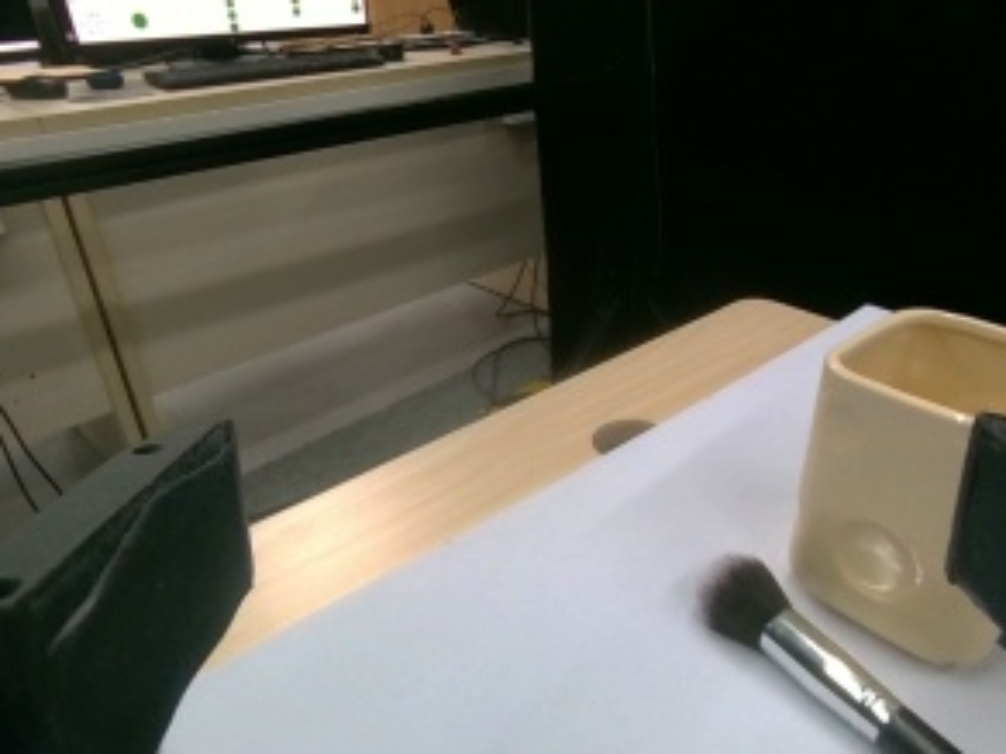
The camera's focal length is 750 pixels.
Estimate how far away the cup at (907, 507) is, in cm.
29.6
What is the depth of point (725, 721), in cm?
26.8
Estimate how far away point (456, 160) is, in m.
1.625
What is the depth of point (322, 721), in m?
0.272
